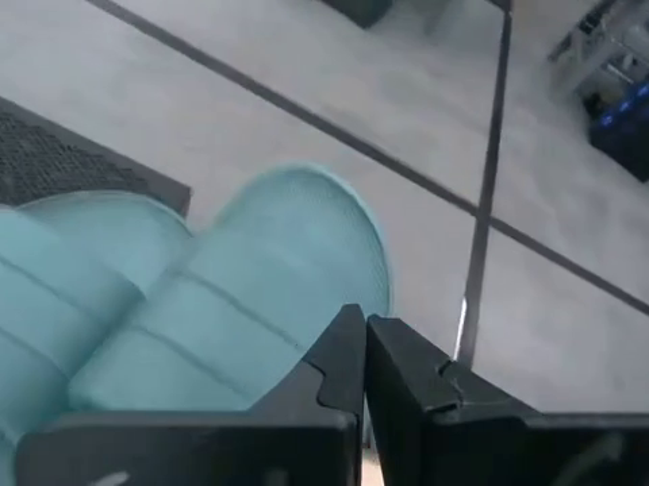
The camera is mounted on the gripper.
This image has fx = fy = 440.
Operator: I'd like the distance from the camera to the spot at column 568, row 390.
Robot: 167.8 centimetres
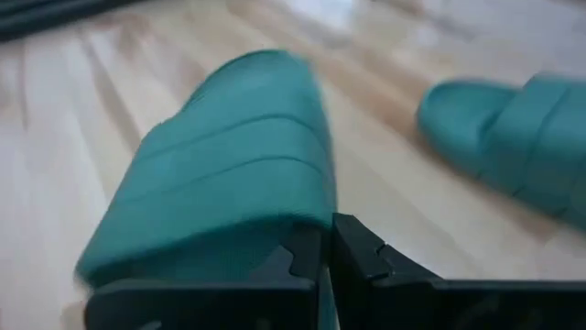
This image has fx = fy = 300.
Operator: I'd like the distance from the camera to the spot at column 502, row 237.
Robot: 19.2 centimetres
